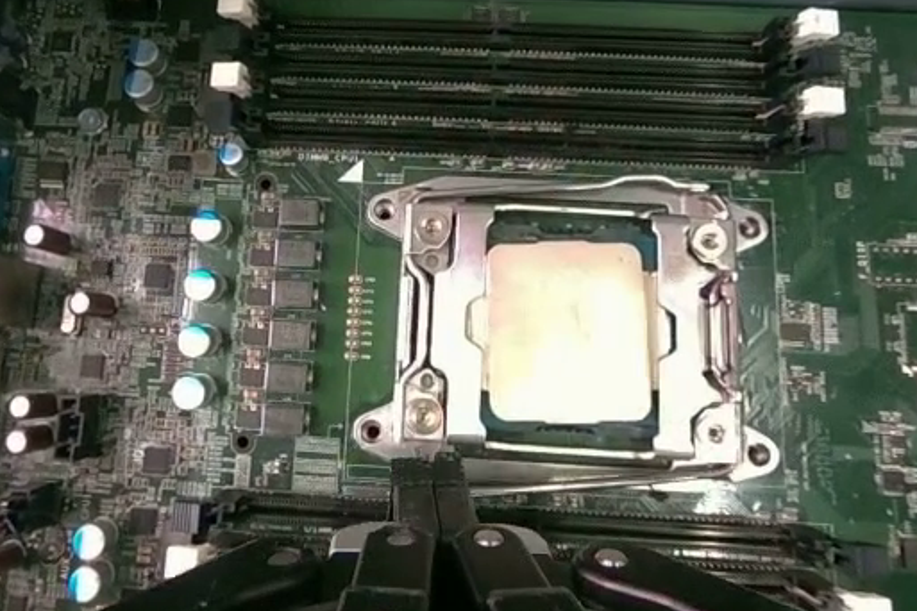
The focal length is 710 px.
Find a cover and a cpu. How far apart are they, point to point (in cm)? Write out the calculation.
Cover: at (715, 333), depth: about 17.1 cm
Cpu: at (563, 329), depth: about 17.0 cm
Offset across the image: about 3.7 cm
Depth offset = 17.1 - 17.0 = 0.1 cm
Distance = sqrt(offset across the image^2 + depth offset^2) = sqrt(3.7^2 + 0.1^2) = 3.7 cm
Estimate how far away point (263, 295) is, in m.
0.18
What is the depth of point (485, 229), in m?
0.18
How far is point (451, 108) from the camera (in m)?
0.19
